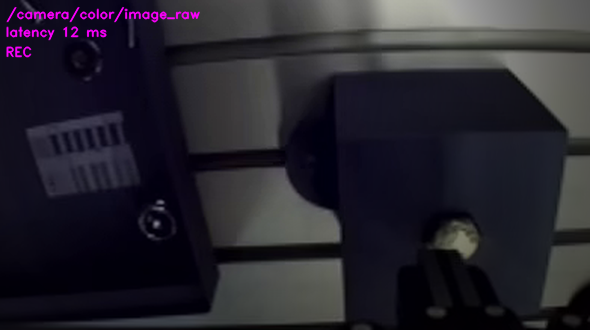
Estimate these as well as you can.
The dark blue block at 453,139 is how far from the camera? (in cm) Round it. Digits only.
17
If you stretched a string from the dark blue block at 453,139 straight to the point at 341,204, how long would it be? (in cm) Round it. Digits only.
4
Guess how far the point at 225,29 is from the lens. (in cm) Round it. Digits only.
23
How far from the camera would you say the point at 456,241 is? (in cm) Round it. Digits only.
18
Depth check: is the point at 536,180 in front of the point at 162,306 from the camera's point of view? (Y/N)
Y
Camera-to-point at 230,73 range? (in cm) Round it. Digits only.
24
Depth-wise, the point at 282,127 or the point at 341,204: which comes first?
point at 341,204
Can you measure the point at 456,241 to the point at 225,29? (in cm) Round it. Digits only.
12
